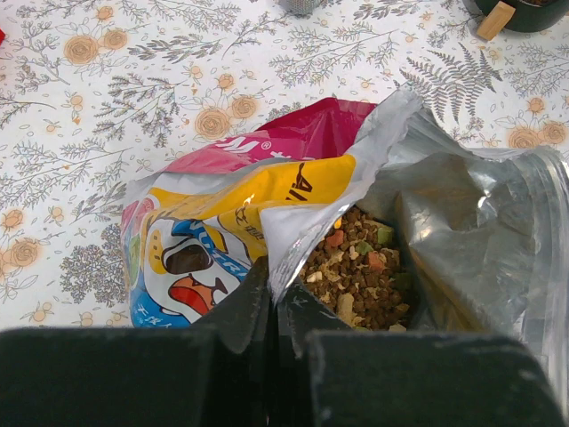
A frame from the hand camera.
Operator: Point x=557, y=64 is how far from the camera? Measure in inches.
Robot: The depth is 18.9 inches.
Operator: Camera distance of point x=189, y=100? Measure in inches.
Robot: Somewhere near 17.3 inches.
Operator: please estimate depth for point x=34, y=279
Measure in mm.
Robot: Somewhere near 382 millimeters.
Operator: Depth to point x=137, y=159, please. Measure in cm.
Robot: 41.9 centimeters from the camera.
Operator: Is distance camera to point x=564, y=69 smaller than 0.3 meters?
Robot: No
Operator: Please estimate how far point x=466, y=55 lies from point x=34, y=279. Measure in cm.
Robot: Somewhere around 55.6 centimeters.
